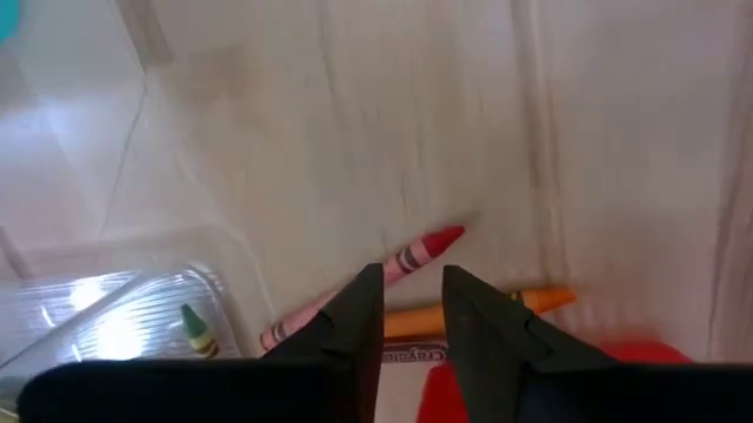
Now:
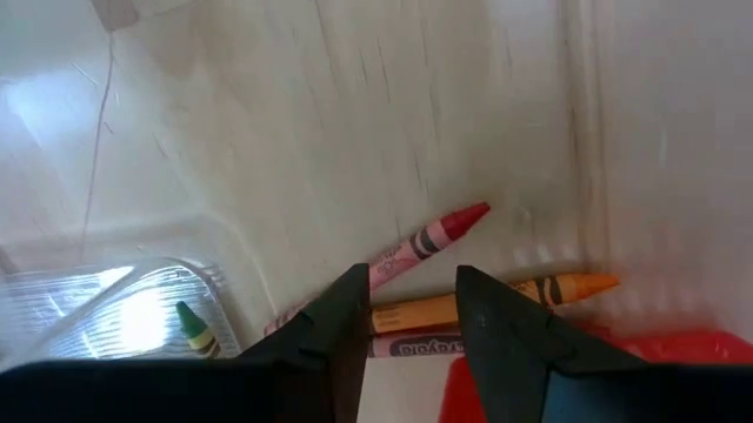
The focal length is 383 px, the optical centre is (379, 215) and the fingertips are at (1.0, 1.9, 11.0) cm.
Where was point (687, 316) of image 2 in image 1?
[633, 330]
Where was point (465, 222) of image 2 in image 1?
[443, 242]
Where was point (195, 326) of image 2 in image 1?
[197, 327]
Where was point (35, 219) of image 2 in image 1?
[56, 228]
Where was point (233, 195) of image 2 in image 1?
[242, 209]
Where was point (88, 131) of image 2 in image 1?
[115, 150]
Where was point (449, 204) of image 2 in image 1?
[430, 225]
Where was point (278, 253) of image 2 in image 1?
[279, 262]
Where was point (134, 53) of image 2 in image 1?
[165, 87]
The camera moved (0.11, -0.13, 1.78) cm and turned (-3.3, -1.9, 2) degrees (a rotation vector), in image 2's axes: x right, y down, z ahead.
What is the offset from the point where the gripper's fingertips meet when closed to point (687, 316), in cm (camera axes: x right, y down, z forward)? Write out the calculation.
In image 1: (633, 330)
Lens distortion: small
Without the rotation = (633, 330) rotated by (3.3, 1.9, -2) degrees = (651, 300)
Parallax in x = 651 - 687 = -36 px
Pixels from centre = 651 - 379 = 272 px
Depth = (focal length * move right - pixels from centre * move ahead) / parallax = (383 * 0.11 - 272 * 1.78) / (-36) = (42.13 - 484.16) / (-36) = -442.03 / (-36) = 12.3 cm
Right of the camera = (x - centre x) * depth / focal length = (687 - 379) * 12.3 / 383 = 9.9 cm
Down from the camera = (y - centre y) * depth / focal length = (316 - 215) * 12.3 / 383 = 3.2 cm
Offset = (right, down, depth) - fingertips = (9.9, 3.2, 12.3) - (1.0, 1.9, 11.0) = (8.9, 1.3, 1.3) cm
Would closing now pinch that exact spot? no
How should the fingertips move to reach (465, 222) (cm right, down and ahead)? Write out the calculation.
In image 1: (443, 242)
Lens distortion: small
Without the rotation = (443, 242) rotated by (3.3, 1.9, -2) degrees = (456, 218)
Parallax in x = 456 - 465 = -9 px, too small to triangulate
Depth: about 11.2 cm
Right of the camera = (x - centre x) * depth / focal length = (465 - 379) * 11.2 / 383 = 2.5 cm
Down from the camera = (y - centre y) * depth / focal length = (222 - 215) * 11.2 / 383 = 0.2 cm
Offset = (right, down, depth) - fingertips = (2.5, 0.2, 11.2) - (1.0, 1.9, 11.0) = (1.5, -1.7, 0.2) cm
Would closing now pinch that exact spot? maybe
